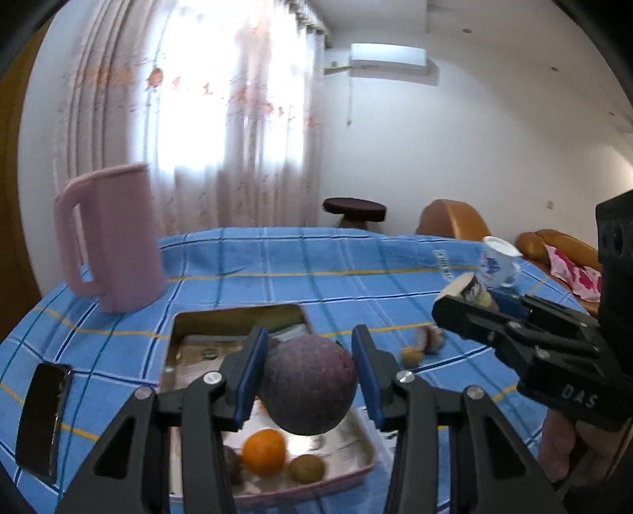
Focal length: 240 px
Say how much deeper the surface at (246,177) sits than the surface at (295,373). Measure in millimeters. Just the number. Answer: 1290
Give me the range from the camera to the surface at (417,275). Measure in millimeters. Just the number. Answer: 459
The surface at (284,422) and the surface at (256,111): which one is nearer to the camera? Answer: surface at (284,422)
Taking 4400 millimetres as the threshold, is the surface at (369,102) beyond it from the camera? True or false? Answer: false
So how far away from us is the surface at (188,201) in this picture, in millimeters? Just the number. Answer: 1089
